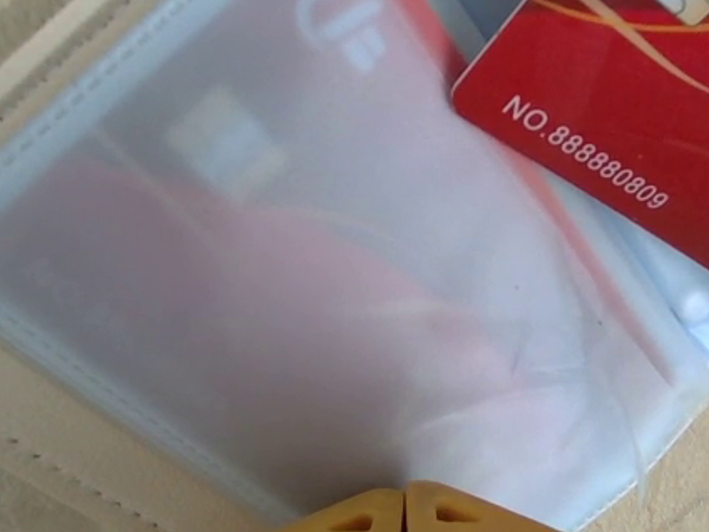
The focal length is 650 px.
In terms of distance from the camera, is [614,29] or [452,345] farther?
[452,345]

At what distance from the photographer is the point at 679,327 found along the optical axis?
106mm

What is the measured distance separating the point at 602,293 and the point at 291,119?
54 mm

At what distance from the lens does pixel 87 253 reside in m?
0.079

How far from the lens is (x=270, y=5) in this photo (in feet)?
0.252

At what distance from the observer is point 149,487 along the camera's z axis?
3.48 inches

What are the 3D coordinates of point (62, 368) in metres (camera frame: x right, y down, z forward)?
(-0.035, 0.013, 0.081)

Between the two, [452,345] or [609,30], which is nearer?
[609,30]

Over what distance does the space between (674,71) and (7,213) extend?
7.8 cm

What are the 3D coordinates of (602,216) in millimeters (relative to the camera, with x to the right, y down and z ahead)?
(37, -7, 94)

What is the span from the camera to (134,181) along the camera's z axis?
0.257 ft

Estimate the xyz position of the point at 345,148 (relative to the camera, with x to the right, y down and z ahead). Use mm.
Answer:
(-1, -14, 81)

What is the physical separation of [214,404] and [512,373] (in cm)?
4.3

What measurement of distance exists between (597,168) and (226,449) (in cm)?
6.1

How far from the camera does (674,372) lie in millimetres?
108

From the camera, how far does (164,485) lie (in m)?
0.088

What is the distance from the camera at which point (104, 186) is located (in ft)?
0.256

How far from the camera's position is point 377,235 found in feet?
0.276

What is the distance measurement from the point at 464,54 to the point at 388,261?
0.028 metres
